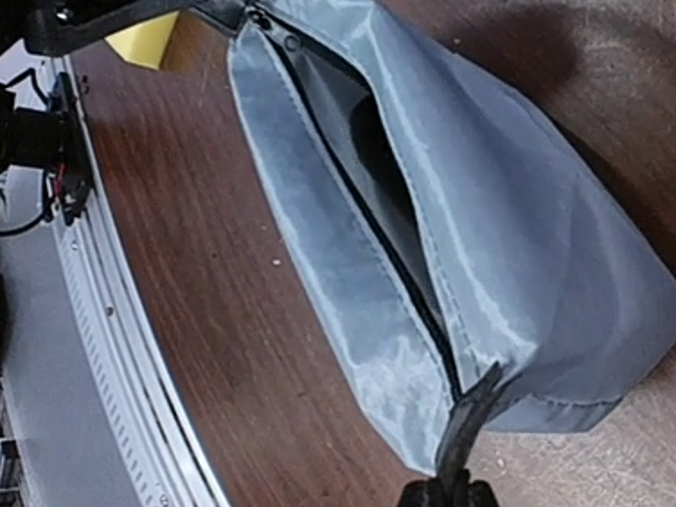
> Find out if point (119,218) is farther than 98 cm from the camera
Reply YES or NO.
NO
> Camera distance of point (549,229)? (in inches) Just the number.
5.6
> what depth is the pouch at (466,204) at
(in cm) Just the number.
13.7
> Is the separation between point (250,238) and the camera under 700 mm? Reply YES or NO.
YES
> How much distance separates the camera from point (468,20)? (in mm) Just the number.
258
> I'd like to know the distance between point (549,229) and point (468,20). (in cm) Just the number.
15.3
